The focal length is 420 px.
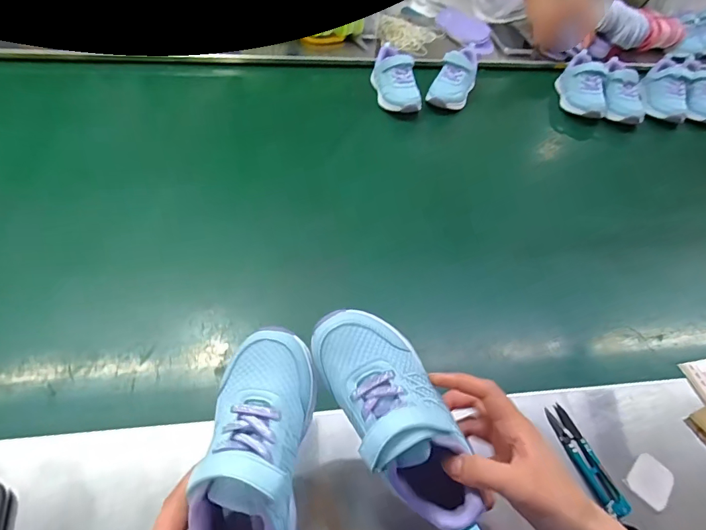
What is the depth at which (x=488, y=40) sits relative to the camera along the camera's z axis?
1.010 meters

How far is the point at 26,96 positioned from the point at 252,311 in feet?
2.401

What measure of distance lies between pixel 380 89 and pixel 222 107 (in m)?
0.319

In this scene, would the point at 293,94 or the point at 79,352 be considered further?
the point at 293,94

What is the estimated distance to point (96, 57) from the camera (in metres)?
0.933

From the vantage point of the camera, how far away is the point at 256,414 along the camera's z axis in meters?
0.296

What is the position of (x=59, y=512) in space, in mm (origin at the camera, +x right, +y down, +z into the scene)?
(-251, 212, 361)

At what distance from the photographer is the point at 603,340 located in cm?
58.2

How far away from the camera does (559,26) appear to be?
3.746 feet

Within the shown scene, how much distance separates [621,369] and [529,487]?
348 millimetres

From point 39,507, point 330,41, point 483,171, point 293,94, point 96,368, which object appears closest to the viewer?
point 39,507

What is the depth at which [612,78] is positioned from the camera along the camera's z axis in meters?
0.883

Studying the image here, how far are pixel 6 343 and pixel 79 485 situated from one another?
213mm

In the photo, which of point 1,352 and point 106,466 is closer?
point 106,466

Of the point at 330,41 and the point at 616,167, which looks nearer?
the point at 616,167

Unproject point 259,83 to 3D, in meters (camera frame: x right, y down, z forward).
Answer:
(-0.196, -0.383, 0.890)

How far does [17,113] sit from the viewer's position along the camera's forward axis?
81.7cm

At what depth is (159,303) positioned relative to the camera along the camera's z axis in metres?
0.535

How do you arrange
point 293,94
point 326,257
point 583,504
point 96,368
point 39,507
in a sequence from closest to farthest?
1. point 583,504
2. point 39,507
3. point 96,368
4. point 326,257
5. point 293,94

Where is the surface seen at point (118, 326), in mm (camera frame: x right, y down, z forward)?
(-282, 74, 507)

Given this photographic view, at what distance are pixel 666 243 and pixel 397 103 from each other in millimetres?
520

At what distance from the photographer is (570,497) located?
0.943ft

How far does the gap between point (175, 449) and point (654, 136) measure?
41.15 inches
